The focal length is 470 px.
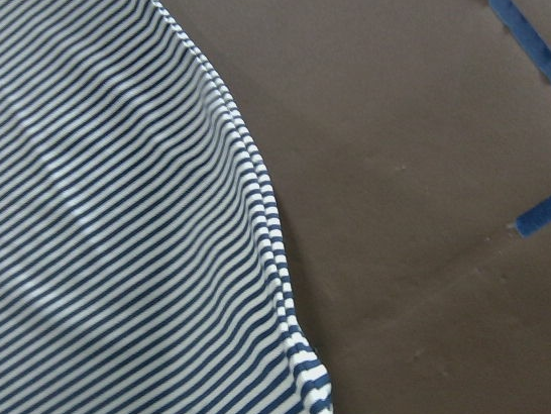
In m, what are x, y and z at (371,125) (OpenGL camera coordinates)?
(0.052, 0.044, -0.251)

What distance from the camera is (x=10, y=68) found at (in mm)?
298

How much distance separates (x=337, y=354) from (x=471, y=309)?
0.235 feet

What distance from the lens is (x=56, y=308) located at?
0.865 ft

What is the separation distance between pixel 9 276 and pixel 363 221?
0.681 feet

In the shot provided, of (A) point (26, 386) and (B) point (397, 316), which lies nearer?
(B) point (397, 316)

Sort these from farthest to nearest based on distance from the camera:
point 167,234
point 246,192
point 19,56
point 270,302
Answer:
point 19,56 > point 167,234 > point 246,192 > point 270,302

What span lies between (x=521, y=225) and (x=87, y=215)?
23.6cm

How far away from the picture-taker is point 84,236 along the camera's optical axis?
27.0 centimetres

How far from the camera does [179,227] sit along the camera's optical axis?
25.9cm

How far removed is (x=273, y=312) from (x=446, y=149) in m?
0.12

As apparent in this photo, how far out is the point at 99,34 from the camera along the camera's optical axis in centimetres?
29.0

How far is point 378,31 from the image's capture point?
0.26 metres

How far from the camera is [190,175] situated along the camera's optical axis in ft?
0.86

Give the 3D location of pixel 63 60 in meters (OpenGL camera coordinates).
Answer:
(-0.132, 0.092, -0.291)

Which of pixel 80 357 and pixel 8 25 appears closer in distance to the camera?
pixel 80 357

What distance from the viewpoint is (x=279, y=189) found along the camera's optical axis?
258mm

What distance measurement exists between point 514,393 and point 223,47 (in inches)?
9.42

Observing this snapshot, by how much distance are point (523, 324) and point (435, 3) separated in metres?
0.17

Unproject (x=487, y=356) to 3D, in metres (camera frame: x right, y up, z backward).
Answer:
(0.105, -0.074, -0.230)

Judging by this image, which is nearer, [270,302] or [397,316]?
[270,302]

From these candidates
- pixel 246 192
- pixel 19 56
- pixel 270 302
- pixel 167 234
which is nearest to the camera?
pixel 270 302

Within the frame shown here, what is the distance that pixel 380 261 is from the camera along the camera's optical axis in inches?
9.61
